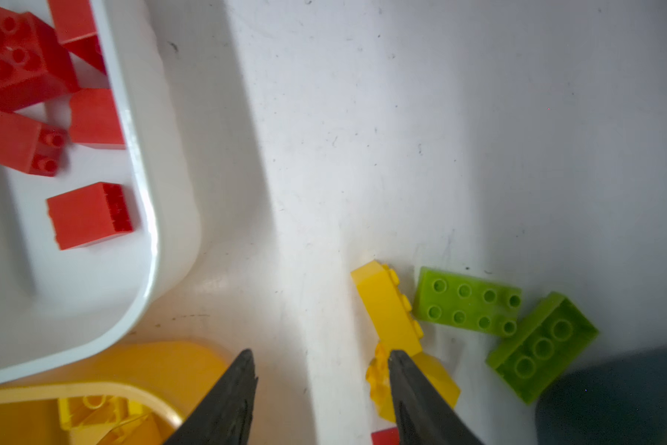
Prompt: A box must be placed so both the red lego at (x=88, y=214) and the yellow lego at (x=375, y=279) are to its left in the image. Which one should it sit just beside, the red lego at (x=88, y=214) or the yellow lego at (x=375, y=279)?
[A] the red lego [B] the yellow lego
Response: B

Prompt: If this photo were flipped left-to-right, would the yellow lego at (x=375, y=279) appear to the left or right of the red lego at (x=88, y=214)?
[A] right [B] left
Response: B

